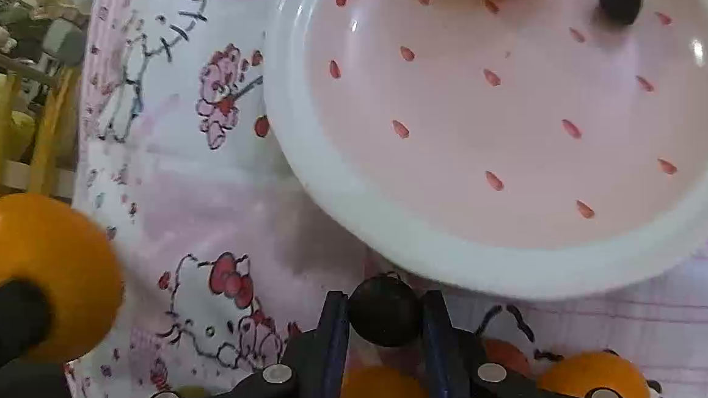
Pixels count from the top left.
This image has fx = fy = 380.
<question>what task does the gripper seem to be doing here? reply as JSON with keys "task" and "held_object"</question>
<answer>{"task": "picking up small round items and likely placing them on the plate", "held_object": "small dark round fruit-like item"}</answer>
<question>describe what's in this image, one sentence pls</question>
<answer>A black gripper holds a small dark round item beside a pink and white plate with red seed-like marks, on a Hello Kitty tablecloth with several orange round fruit-like items around.</answer>
<question>the small dark round fruit at (385, 312), width
(Unit: millimeters)</question>
<answer>26 millimetres</answer>
<question>Camera-to-pink strawberry plate at (513, 263) range? (Unit: millimeters)</question>
<answer>100 millimetres</answer>
